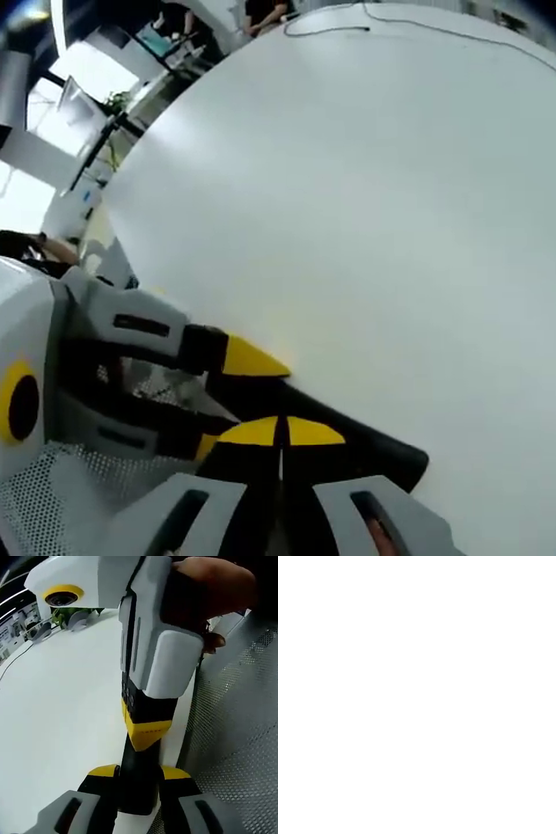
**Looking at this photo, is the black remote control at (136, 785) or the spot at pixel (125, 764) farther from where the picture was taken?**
spot at pixel (125, 764)

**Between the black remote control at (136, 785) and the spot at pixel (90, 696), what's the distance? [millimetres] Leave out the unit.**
144

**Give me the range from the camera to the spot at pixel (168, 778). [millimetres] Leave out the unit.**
76

